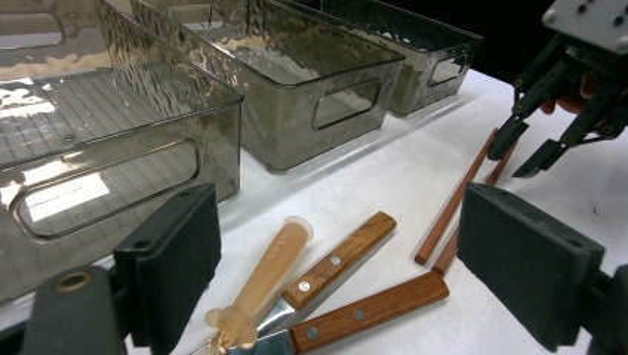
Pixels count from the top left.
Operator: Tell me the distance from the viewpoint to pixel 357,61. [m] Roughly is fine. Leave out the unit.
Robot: 0.34
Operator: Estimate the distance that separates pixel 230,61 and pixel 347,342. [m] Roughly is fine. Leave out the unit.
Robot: 0.20
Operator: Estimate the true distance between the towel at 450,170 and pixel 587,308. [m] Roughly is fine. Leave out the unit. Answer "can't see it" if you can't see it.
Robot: can't see it
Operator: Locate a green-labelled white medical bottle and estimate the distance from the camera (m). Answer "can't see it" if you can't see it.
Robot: can't see it
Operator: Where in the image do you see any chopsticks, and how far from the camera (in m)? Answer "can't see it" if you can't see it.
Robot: 452,206, 0.25 m
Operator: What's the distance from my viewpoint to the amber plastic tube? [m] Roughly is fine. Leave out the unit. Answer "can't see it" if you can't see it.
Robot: 0.18
